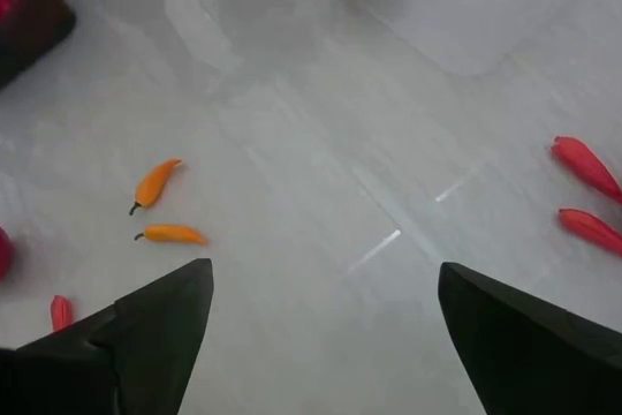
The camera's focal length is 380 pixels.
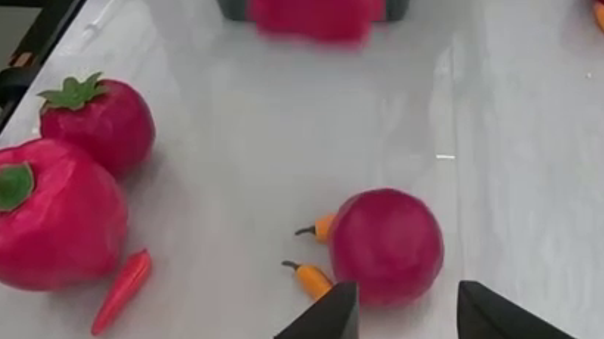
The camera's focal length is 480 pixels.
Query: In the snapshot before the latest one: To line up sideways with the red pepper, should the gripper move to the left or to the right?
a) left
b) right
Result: b)
